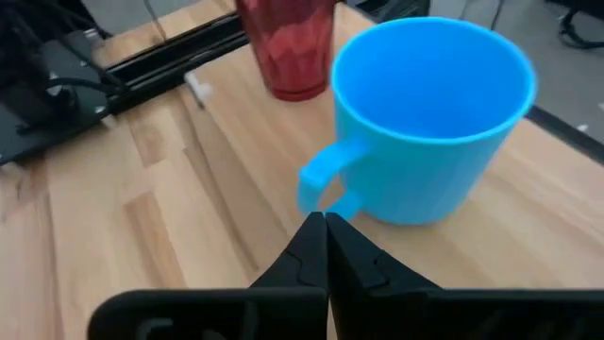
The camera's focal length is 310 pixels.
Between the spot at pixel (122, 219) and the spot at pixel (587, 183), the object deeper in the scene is the spot at pixel (122, 219).
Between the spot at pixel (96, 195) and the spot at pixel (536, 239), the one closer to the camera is the spot at pixel (536, 239).
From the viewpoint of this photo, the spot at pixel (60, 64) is 381 mm away.
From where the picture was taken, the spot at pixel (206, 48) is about 416 mm away.
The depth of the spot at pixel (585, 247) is 176 mm.
